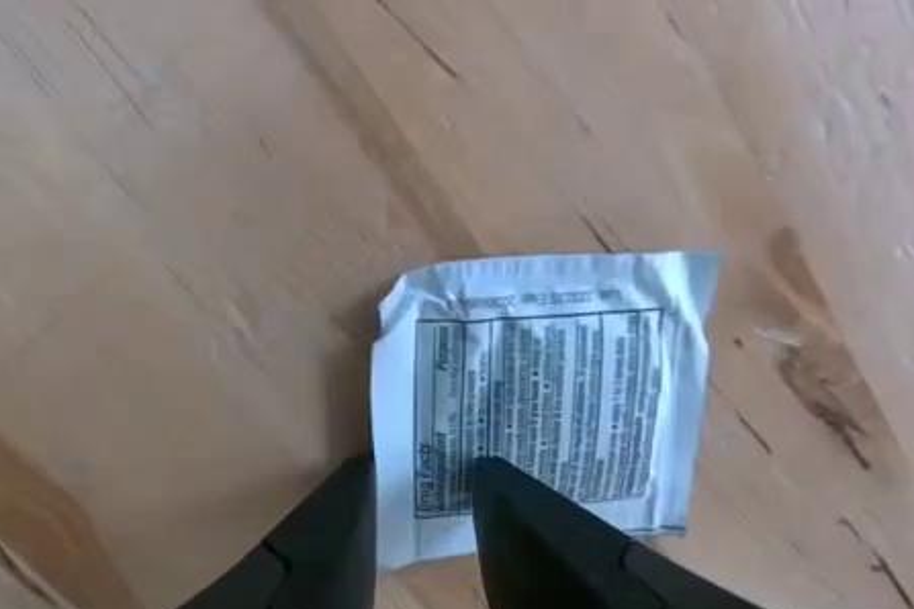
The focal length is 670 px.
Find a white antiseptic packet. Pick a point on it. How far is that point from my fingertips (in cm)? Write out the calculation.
Where the fingertips would meet: at (433, 482), depth ≈ 10.9 cm
White antiseptic packet: at (542, 356), depth ≈ 10.0 cm
Forward = object depth − fingertip depth = 10.0 − 10.9 = -0.9 cm
Right of the fingertips ≈ 1.6 cm
Down from the fingertips ≈ -2.0 cm
Total distance = √(forward² + right² + down²) = √((-0.9)² + 1.6² + (-2.0)²) = 2.7 cm
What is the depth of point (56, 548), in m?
0.101
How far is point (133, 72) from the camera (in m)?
0.086
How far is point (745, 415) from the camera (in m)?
0.116
